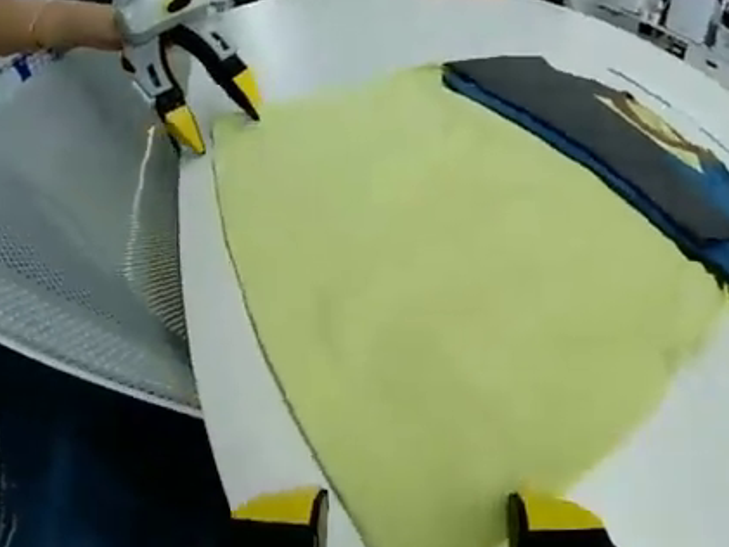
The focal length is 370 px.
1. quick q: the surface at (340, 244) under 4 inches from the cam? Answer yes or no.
No.
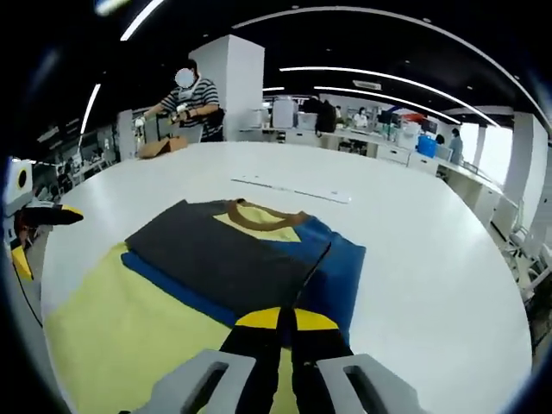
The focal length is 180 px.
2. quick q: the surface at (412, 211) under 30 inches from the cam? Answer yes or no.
Yes.
